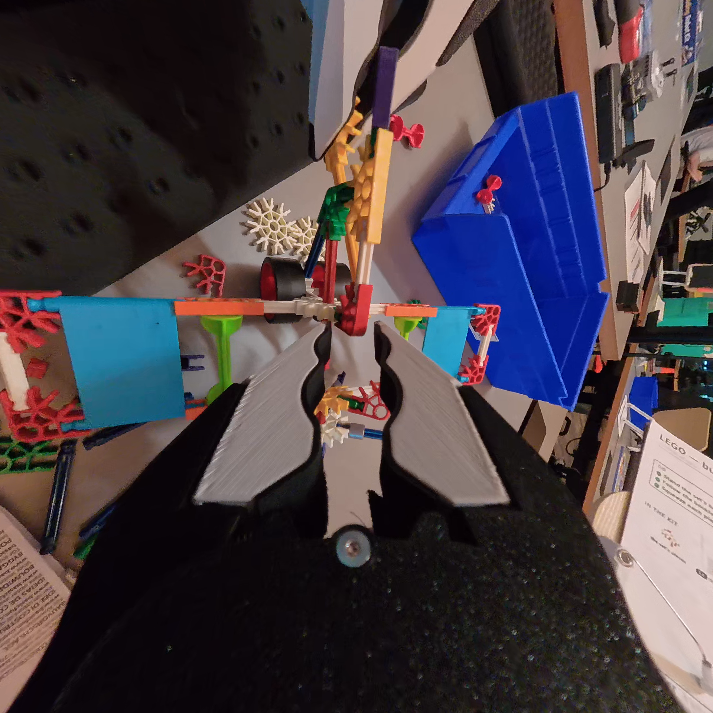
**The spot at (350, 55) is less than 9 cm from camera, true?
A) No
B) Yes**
A) No

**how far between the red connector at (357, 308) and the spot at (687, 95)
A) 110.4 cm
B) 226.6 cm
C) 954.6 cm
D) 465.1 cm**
B) 226.6 cm

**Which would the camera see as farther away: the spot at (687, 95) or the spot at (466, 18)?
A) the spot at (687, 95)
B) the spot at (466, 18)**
A) the spot at (687, 95)

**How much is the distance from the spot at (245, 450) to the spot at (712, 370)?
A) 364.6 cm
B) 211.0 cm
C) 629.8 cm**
C) 629.8 cm

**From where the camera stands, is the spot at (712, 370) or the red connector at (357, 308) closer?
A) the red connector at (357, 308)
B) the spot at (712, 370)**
A) the red connector at (357, 308)

